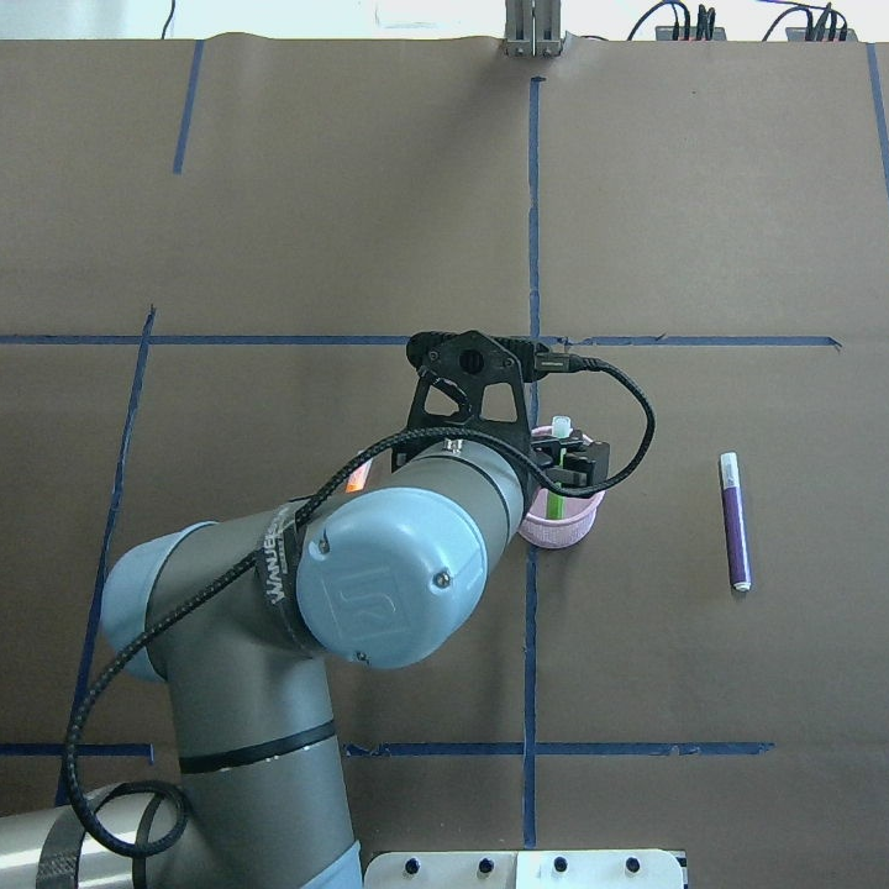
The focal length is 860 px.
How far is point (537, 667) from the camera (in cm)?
78.2
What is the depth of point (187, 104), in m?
1.00
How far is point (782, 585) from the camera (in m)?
0.81
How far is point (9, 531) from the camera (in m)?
0.82
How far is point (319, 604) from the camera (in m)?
0.38
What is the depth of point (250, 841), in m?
0.41
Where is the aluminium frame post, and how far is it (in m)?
(532, 29), 0.992 m
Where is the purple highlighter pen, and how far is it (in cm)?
(730, 463), 85.2 cm
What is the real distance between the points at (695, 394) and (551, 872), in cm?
46.2
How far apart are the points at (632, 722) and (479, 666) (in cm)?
14.5
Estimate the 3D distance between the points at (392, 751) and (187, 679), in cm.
38.3
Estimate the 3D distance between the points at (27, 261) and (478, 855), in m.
0.77
